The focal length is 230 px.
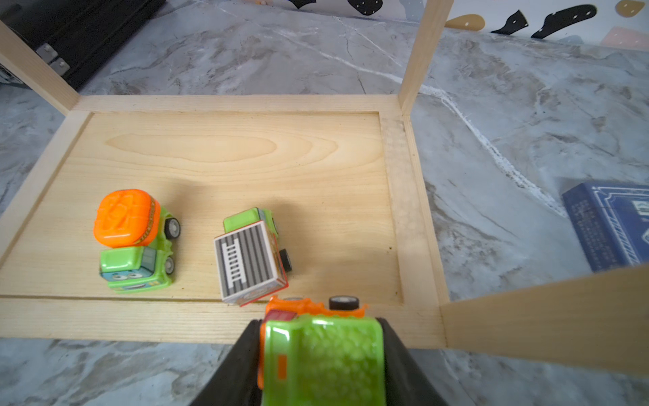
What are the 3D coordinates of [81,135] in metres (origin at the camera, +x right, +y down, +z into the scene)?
(-0.200, -0.052, 0.190)

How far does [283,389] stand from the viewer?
0.07 meters

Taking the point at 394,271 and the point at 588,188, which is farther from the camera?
the point at 588,188

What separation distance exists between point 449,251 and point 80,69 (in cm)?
39.5

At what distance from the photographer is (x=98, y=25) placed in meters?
0.25

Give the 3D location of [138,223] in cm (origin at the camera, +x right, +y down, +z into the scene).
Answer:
(-9.4, 1.1, 11.9)

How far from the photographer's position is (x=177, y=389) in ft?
0.43

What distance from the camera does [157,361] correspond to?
0.14 meters

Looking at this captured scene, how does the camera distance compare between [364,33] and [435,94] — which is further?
[364,33]

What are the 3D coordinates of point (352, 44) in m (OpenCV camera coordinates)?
(0.039, -0.175, 0.273)

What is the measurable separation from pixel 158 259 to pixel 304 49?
0.25 metres

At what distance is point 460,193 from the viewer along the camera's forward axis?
18.3 cm

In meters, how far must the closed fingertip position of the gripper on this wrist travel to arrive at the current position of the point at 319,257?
0.05

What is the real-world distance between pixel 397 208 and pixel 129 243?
157mm

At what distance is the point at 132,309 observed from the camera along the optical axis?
0.13 metres

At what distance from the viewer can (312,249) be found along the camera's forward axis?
0.474 feet

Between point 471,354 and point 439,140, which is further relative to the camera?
point 439,140

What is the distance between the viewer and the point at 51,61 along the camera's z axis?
0.721ft

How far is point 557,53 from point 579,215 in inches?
8.04

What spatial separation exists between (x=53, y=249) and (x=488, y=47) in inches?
17.12

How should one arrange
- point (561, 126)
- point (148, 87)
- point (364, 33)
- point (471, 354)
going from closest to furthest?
point (471, 354) → point (561, 126) → point (148, 87) → point (364, 33)

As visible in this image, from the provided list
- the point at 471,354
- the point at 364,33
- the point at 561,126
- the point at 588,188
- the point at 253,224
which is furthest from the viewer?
the point at 364,33

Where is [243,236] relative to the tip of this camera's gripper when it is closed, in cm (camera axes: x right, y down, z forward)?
(-3.7, -3.5, 1.5)

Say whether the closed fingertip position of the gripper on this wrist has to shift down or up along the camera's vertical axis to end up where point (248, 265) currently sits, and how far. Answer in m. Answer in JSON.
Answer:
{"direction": "up", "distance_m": 0.023}

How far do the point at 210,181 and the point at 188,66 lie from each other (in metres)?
0.18

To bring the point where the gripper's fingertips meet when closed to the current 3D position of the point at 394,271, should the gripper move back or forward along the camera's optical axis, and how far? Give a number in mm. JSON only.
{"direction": "forward", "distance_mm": 42}

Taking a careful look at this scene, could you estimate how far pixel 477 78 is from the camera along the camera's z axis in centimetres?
24.2
